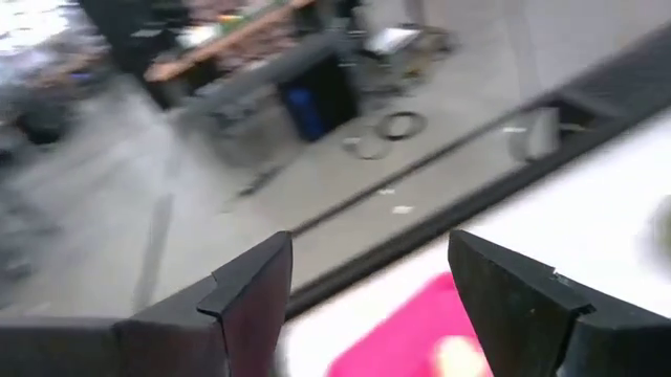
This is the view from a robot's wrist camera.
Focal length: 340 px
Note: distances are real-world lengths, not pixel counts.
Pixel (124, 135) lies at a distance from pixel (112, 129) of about 0.59m.
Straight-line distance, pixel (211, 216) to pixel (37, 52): 3.55m.
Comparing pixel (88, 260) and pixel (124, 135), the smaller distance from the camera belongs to pixel (88, 260).
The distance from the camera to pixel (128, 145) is 4.00m.
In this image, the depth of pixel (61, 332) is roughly 0.03m.
